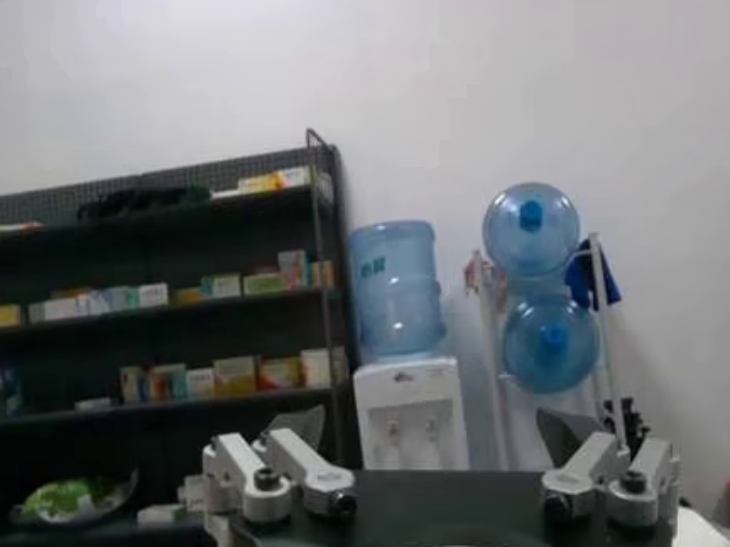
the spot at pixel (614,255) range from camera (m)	1.86
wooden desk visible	0
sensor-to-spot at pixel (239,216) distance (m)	1.99
